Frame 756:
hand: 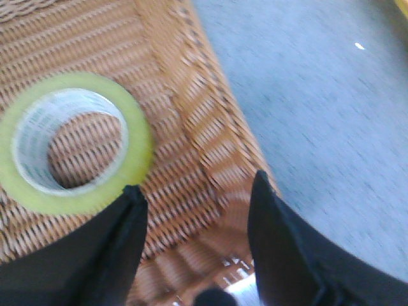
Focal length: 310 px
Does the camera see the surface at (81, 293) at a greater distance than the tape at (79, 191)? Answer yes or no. No
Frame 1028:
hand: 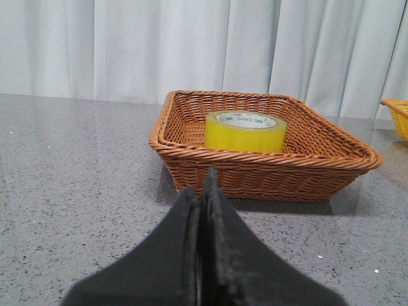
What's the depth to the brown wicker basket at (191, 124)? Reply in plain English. In this image, the depth of the brown wicker basket at (191, 124) is roughly 592 mm.
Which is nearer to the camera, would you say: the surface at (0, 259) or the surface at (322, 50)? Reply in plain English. Of the surface at (0, 259) and the surface at (322, 50), nearest the camera position is the surface at (0, 259).
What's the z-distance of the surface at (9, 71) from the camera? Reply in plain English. The distance between the lens and the surface at (9, 71) is 756 mm.
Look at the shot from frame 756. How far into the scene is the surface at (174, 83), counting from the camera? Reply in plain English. Measured from the camera, the surface at (174, 83) is 286 mm away.
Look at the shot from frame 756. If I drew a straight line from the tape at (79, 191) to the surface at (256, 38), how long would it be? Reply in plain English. distance from the tape at (79, 191) to the surface at (256, 38) is roughly 231 mm
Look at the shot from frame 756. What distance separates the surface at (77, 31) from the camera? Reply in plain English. The surface at (77, 31) lies at roughly 315 mm from the camera.
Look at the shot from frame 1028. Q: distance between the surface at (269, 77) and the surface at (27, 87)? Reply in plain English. Measured in 3D, the distance from the surface at (269, 77) to the surface at (27, 87) is 592 mm.
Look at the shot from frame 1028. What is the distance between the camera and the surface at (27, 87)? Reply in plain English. Judging by eye, the surface at (27, 87) is 768 mm from the camera.
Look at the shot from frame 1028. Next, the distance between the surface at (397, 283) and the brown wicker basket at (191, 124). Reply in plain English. Between the surface at (397, 283) and the brown wicker basket at (191, 124), the distance is 415 mm.
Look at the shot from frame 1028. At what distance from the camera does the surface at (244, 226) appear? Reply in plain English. The image puts the surface at (244, 226) at a depth of 87 mm.
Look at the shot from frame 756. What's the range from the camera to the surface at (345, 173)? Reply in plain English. The image puts the surface at (345, 173) at a depth of 299 mm.
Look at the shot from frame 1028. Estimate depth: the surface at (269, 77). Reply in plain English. Along the camera's viewing axis, the surface at (269, 77) is 771 mm out.
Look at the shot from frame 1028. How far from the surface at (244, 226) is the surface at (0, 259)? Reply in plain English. The direct distance between the surface at (0, 259) and the surface at (244, 226) works out to 233 mm.
